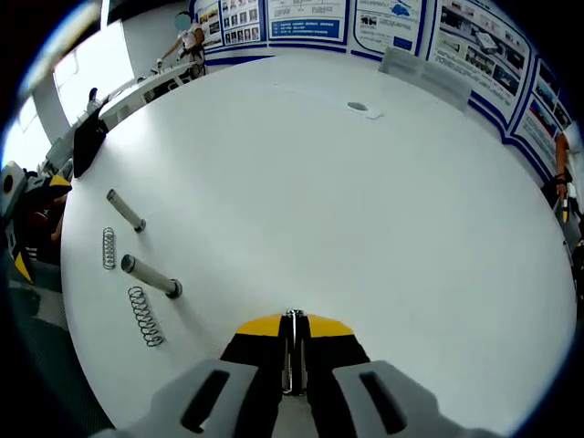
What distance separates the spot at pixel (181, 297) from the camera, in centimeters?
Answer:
12.5
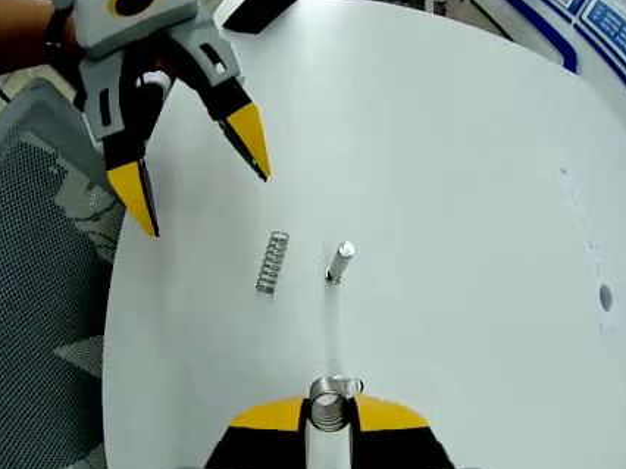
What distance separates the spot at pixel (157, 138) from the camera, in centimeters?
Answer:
31.7
